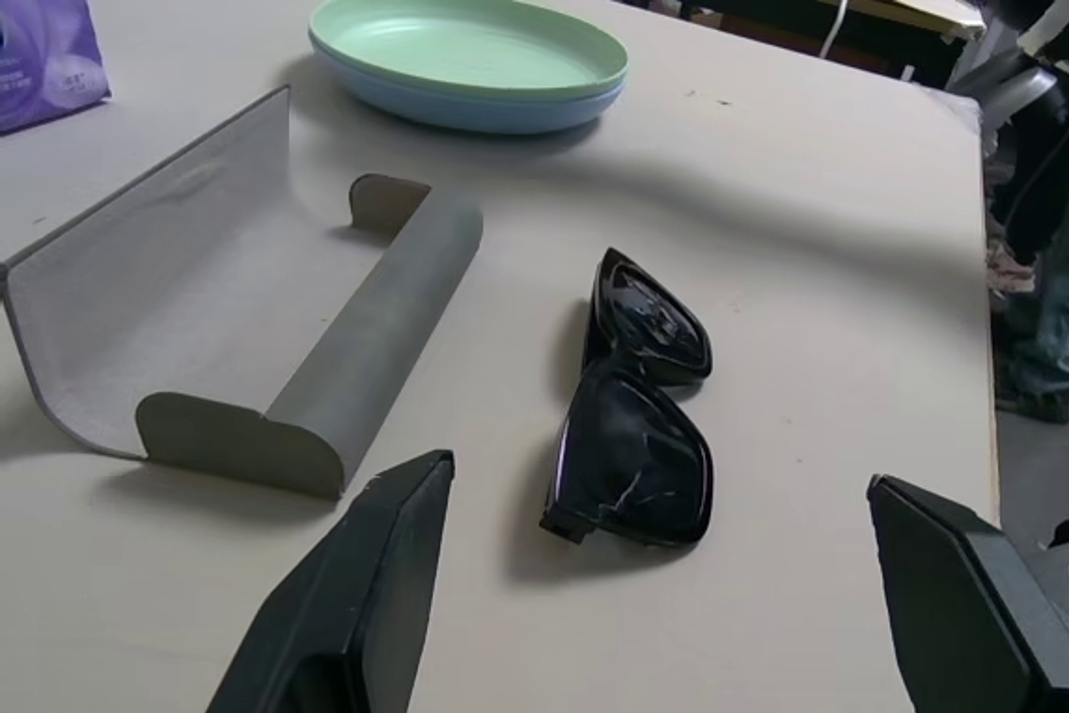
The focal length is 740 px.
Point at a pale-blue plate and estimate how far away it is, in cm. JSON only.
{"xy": [467, 103], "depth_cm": 40.2}
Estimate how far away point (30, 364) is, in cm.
20.1
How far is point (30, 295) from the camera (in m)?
0.192
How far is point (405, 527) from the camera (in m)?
0.101
